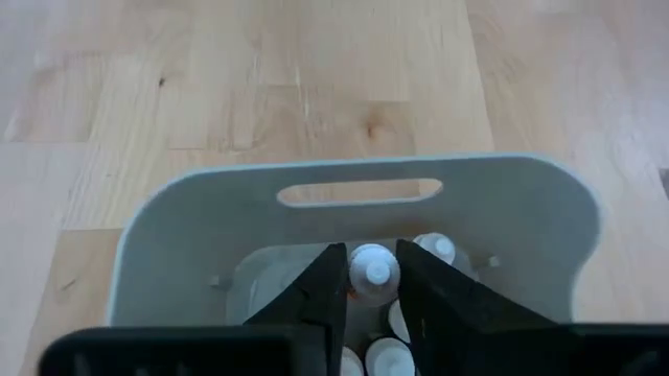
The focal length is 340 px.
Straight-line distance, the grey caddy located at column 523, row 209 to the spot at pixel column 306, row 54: 15.4 cm.
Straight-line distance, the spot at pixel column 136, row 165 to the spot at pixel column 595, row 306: 24.4 cm.
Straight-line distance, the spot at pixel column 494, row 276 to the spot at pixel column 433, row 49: 14.7 cm.
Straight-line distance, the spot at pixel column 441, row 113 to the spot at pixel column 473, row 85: 3.0 cm.
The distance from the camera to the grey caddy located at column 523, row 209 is 11.8 cm.
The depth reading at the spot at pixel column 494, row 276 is 13.5 cm.
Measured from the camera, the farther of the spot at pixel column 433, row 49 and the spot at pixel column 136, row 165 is the spot at pixel column 433, row 49.
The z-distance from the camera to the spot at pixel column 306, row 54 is 21.0 cm.
